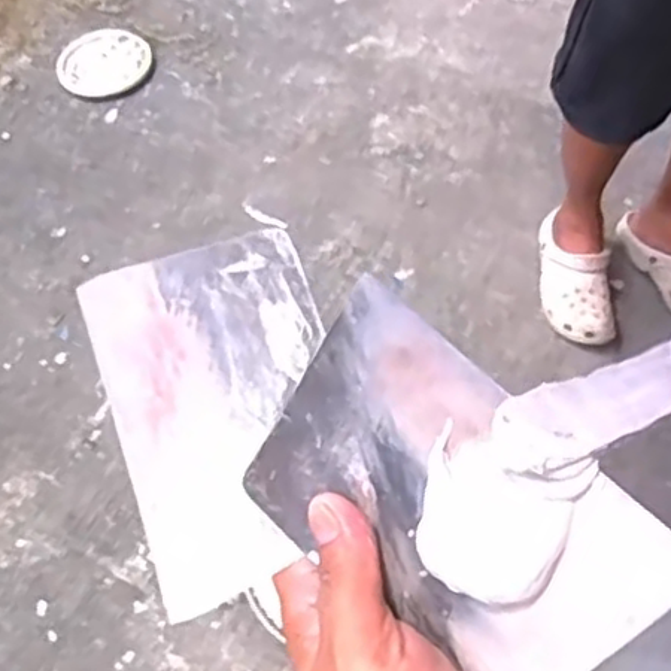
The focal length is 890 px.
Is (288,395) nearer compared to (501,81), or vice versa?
(288,395)

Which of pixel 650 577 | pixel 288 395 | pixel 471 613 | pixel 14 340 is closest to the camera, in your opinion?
pixel 650 577

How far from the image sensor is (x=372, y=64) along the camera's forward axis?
6.630 feet

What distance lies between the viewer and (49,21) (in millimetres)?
2107

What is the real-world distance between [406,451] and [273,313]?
0.251 feet

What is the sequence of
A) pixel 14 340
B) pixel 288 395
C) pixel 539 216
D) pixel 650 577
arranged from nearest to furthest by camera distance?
pixel 650 577
pixel 288 395
pixel 14 340
pixel 539 216

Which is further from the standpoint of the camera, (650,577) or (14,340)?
(14,340)

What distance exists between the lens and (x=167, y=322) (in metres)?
0.357

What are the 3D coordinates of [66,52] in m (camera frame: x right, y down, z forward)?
(-0.614, -0.643, 2.027)

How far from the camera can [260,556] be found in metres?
0.333

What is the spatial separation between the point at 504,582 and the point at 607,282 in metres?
1.465

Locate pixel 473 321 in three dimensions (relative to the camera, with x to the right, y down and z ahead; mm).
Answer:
(256, -25, 1677)

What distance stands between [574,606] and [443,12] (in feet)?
6.640

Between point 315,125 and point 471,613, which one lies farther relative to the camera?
point 315,125

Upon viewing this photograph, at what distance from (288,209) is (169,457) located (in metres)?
1.473

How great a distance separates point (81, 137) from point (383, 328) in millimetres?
1742

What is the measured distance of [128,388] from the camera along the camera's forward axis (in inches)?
14.13

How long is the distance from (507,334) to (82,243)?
33.15 inches

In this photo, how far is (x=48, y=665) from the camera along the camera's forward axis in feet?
4.226

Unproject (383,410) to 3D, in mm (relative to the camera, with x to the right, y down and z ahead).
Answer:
(17, 26, 311)

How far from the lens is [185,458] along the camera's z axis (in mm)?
345

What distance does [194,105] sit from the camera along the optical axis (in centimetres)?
194.1

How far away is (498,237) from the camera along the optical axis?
1738 millimetres
